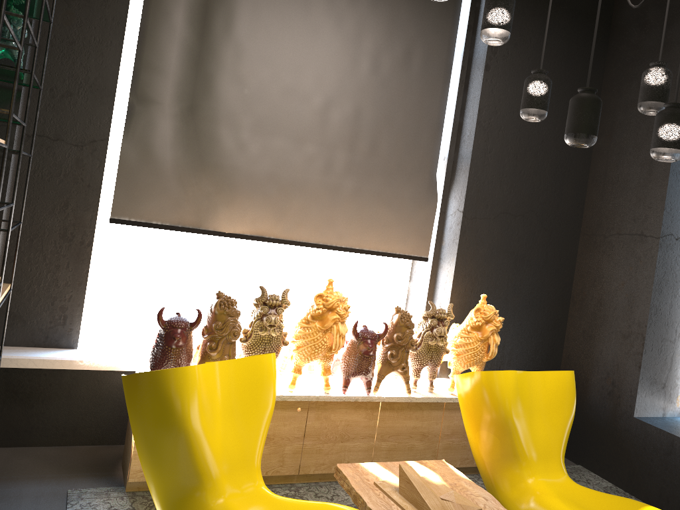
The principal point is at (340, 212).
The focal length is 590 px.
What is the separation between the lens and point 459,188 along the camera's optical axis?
13.7 ft

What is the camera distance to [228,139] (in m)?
3.61

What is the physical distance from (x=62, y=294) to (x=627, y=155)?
3.87 meters

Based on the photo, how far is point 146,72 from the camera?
11.3ft

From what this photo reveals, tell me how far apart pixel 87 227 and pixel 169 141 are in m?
0.68

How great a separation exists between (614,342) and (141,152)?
3.41 meters

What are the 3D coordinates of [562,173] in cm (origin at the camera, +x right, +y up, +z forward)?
(168, 29, 444)

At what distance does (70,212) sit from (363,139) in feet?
6.19

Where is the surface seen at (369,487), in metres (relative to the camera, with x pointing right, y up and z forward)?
(0.14, -1.28, 2.74)

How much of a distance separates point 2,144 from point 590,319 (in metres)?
3.96

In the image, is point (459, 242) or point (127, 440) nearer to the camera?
point (127, 440)

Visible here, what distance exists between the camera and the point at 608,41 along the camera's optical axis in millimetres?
4550

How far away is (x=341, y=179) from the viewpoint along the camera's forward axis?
3.95m

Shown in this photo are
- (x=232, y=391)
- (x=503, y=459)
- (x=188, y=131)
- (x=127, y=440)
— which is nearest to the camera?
(x=232, y=391)

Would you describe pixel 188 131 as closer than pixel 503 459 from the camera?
No

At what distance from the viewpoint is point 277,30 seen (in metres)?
3.72

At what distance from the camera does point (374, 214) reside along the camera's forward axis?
13.3 feet

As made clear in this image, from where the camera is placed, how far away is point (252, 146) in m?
3.69

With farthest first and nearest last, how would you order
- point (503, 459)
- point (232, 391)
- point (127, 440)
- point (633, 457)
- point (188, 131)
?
1. point (633, 457)
2. point (188, 131)
3. point (127, 440)
4. point (503, 459)
5. point (232, 391)

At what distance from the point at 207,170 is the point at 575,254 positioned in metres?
2.85

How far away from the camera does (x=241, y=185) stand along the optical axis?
3.66 m

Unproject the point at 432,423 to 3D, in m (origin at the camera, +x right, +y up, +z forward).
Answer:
(0.57, -1.30, 3.63)

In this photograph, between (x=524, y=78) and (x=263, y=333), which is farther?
(x=524, y=78)
